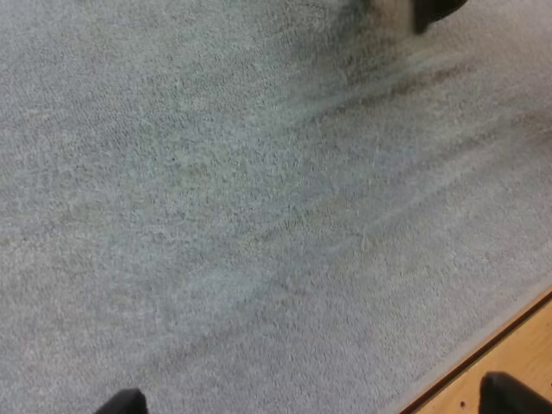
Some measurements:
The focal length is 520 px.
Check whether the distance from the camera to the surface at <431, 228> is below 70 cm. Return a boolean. true
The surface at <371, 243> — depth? 37.1 cm
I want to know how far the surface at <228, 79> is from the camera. 37.7 cm
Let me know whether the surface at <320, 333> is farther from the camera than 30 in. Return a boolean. false
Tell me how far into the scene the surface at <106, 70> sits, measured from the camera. 34.9 cm
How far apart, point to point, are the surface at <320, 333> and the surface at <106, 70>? 22.2 cm
